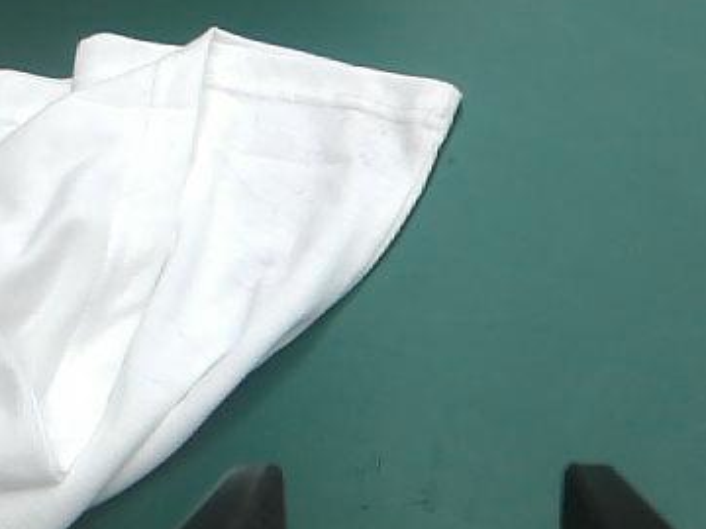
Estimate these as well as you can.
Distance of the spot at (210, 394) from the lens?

It's 0.35 metres away.

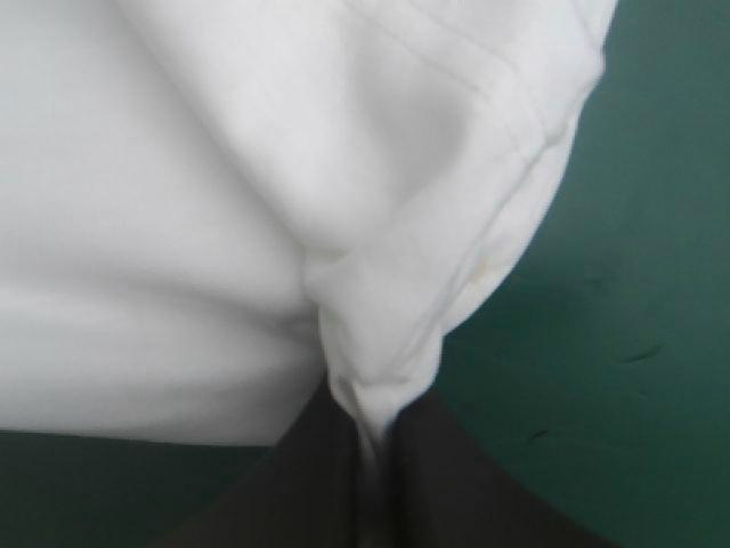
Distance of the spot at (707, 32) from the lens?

It's 0.12 metres away.

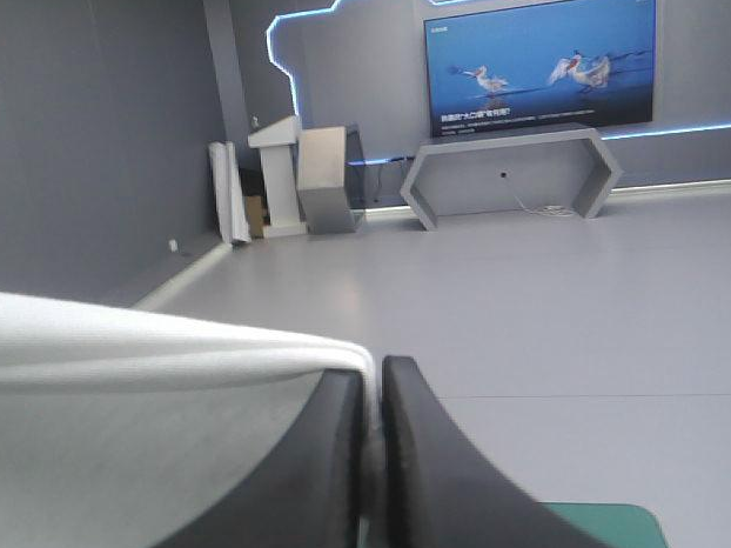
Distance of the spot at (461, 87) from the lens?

It's 2.10 metres away.

